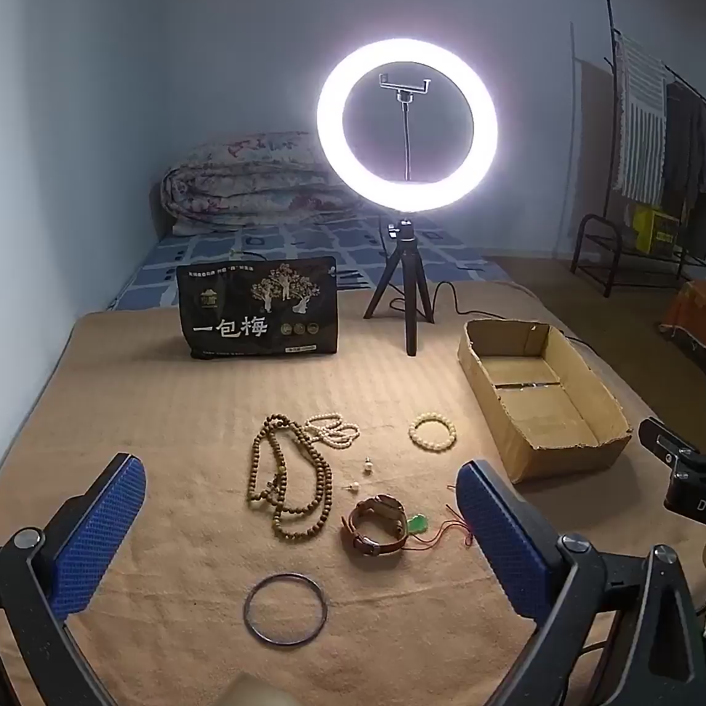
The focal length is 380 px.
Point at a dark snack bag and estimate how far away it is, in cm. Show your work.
Position in the image: (245, 306)
Edge pixels: (180, 310), (336, 304)
Size in pixels = √((336 − 180)² + (310 − 304)²) = 156 px
Real size ≈ 23.6 cm
Depth = focal length × real size / size in pixels = 380 × 23.6 / 156 = 57.5 cm
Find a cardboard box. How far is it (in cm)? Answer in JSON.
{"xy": [553, 418], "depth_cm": 42.3}
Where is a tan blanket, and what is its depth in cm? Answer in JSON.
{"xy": [420, 637], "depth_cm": 23.7}
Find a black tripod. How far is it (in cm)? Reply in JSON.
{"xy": [406, 251], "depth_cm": 56.0}
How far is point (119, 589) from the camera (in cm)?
27.6
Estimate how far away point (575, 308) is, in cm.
140.8
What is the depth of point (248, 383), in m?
0.533
